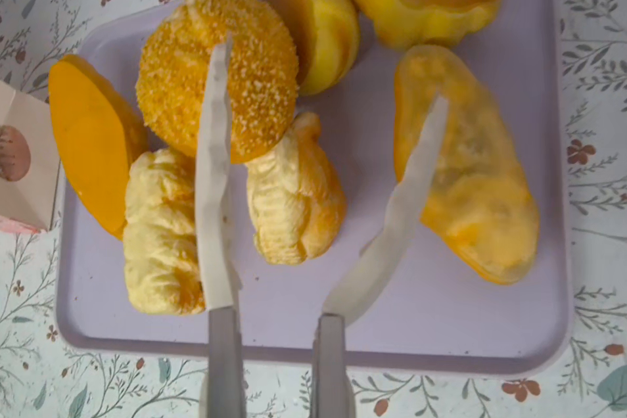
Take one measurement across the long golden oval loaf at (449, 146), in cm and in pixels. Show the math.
True size ~ 13.1 cm
Edge pixels: (407, 51), (511, 284)
Size in pixels = sqrt((511 - 407)**2 + (284 - 51)**2) = 255 px
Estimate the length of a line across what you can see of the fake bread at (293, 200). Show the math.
True size ~ 6.4 cm
Edge pixels: (275, 145), (313, 258)
Size in pixels = sqrt((313 - 275)**2 + (258 - 145)**2) = 119 px
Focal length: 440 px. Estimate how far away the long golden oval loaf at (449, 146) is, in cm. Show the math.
Distance = focal length * true size / size in pixels = 440 * 13.1 / 255 = 22.6 cm
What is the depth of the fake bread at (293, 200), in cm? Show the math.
Distance = focal length * true size / size in pixels = 440 * 6.4 / 119 = 23.7 cm
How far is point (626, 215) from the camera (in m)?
0.238
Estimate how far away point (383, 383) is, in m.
0.279
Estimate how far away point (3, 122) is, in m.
0.367
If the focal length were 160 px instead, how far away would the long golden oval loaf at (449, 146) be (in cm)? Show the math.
Distance = focal length * true size / size in pixels = 160 * 13.1 / 255 = 8.2 cm
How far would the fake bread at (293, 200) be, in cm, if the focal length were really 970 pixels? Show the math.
Distance = focal length * true size / size in pixels = 970 * 6.4 / 119 = 52.2 cm
